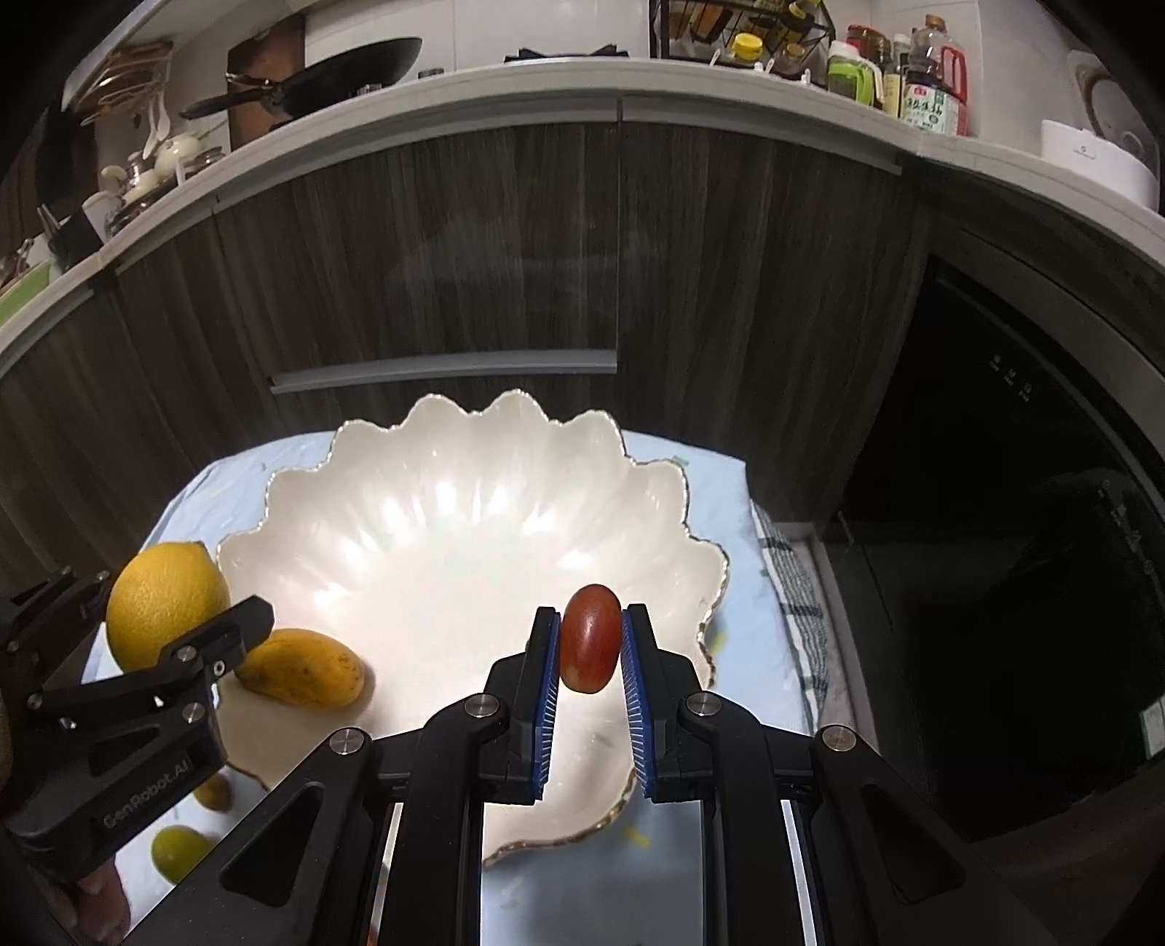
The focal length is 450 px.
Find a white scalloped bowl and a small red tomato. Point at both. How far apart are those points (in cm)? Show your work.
White scalloped bowl: at (422, 546), depth: about 28.7 cm
Small red tomato: at (588, 635), depth: about 11.0 cm
Gap in the image plane: about 11.2 cm
Depth gap = 28.7 - 11.0 = 17.7 cm
Straight-line distance = sqrt(gap in the image plane^2 + depth gap^2) = sqrt(11.2^2 + 17.7^2) = 20.9 cm
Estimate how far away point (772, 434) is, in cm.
66.5
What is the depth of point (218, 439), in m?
0.687
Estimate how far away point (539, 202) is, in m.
0.434
